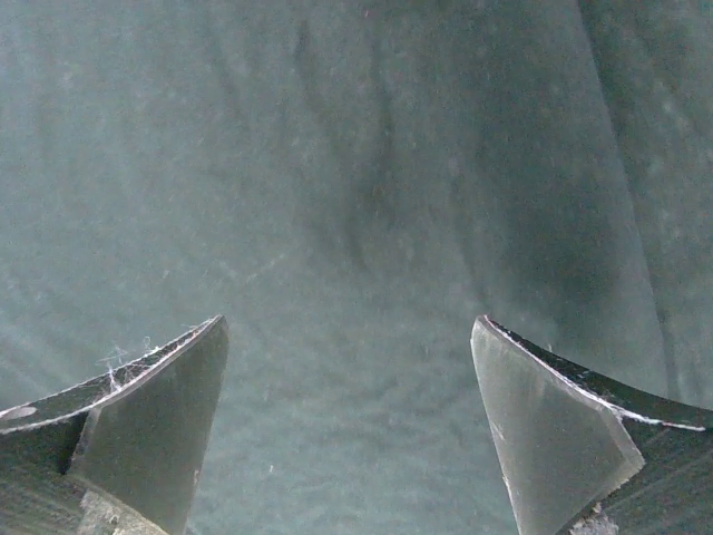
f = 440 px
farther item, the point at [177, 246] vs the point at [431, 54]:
the point at [177, 246]
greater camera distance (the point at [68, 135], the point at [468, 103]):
the point at [68, 135]
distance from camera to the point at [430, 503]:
221mm
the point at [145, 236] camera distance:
210mm
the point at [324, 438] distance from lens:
226mm
